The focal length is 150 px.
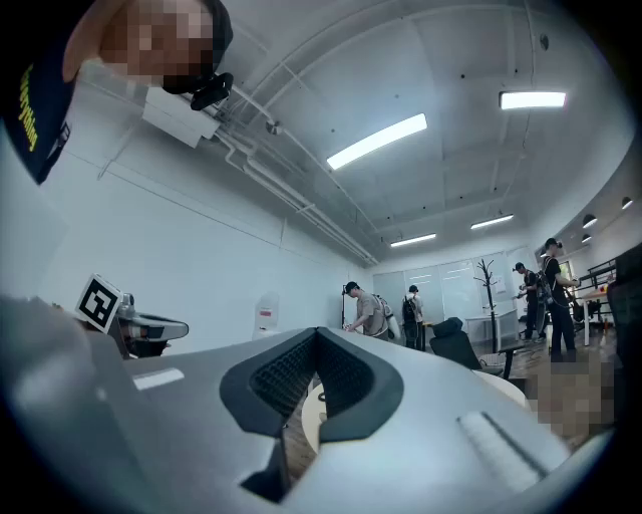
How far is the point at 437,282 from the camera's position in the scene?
3926 mm

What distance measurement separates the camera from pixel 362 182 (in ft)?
10.167

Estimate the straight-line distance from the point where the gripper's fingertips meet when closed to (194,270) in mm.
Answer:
1941

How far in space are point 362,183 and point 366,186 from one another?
13.8 centimetres

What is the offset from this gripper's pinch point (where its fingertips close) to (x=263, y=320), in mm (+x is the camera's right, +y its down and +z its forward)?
(-722, 809, 1692)

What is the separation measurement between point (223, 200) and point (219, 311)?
1477 mm

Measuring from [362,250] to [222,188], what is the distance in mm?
3428

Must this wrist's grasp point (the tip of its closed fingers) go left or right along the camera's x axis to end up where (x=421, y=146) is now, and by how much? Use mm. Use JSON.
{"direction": "right", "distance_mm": 1859}

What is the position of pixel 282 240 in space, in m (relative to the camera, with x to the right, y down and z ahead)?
(-0.654, -0.236, 2.592)

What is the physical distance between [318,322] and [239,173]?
120.23 inches

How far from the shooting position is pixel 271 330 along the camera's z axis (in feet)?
5.856

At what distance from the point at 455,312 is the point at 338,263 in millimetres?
3758

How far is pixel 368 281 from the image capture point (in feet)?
17.183

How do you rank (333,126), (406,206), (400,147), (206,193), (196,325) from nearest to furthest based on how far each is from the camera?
(196,325) < (206,193) < (333,126) < (400,147) < (406,206)

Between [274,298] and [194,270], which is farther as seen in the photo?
[274,298]

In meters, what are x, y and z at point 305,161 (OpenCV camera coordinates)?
(-0.266, -1.712, 2.537)

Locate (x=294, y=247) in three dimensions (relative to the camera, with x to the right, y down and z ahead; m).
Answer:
(-0.476, -0.121, 2.804)

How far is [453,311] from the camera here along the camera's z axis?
132.57 inches

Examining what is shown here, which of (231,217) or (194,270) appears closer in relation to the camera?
(194,270)

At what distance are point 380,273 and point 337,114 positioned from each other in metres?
4.757

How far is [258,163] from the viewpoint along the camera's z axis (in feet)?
5.392

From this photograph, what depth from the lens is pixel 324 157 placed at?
246.9 cm

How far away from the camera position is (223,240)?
177.1cm

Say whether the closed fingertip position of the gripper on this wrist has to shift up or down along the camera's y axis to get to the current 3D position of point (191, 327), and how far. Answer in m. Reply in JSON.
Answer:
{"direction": "down", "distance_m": 0.748}

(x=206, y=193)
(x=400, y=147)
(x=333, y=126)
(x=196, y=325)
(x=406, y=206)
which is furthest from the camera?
(x=406, y=206)

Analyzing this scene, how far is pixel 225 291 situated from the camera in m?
1.667

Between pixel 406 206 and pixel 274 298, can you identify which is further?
pixel 406 206
